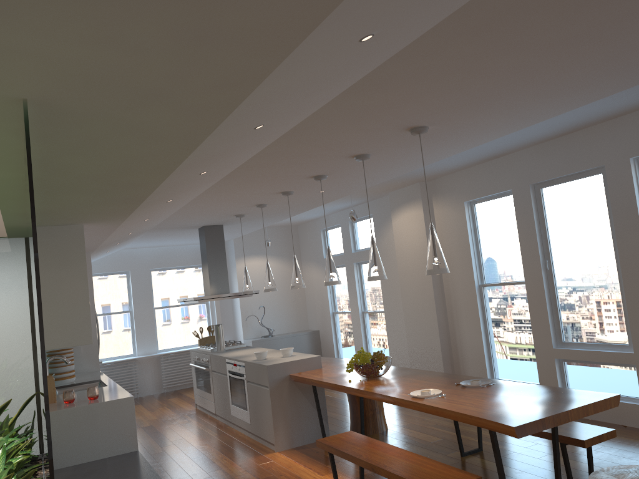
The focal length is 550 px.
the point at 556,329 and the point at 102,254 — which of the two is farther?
the point at 102,254

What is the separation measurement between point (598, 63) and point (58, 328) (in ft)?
13.6

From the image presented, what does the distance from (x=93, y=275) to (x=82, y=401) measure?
519 cm

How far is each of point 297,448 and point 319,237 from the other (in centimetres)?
491

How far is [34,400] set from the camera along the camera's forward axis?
4.82m

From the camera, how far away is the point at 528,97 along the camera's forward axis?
130 inches

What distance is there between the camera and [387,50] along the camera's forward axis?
2282 mm

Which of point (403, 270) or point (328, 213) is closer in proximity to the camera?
point (403, 270)

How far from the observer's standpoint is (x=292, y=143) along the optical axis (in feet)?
12.3

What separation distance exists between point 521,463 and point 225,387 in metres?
3.54

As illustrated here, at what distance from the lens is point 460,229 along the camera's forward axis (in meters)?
6.65

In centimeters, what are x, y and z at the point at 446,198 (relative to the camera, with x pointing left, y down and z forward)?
(-157, -51, 683)

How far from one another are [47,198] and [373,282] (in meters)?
5.84

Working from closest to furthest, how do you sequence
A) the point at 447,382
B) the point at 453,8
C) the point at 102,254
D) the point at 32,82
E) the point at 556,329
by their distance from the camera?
the point at 32,82, the point at 453,8, the point at 447,382, the point at 556,329, the point at 102,254

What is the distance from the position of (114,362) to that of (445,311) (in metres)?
5.51

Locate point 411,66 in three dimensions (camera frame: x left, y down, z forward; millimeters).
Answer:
(-433, -815, 2603)

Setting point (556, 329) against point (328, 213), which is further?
point (328, 213)

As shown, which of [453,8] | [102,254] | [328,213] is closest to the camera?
[453,8]

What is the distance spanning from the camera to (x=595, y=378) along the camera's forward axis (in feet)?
17.2

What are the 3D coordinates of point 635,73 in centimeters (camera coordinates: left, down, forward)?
(-177, -93, 309)

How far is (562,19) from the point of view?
228 centimetres

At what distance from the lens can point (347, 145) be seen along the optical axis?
3.99 meters

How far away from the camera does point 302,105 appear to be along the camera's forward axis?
2.72 m
